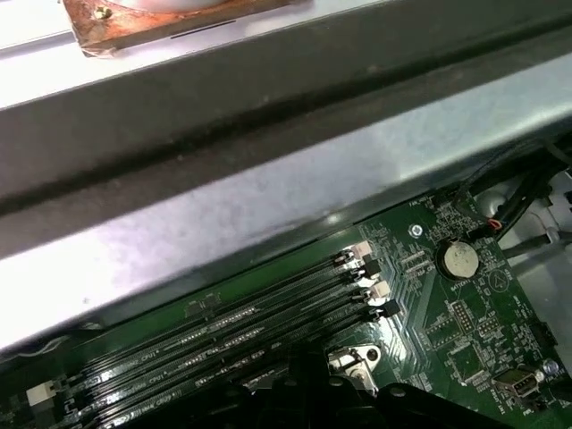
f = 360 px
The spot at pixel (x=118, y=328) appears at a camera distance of 16.4 cm.
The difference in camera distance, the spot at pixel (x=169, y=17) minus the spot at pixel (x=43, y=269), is 19.4 cm.
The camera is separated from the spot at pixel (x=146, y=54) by 22.1 cm.
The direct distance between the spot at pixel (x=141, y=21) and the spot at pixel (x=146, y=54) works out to 1.9 cm.
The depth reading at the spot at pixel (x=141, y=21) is 21.7 cm.
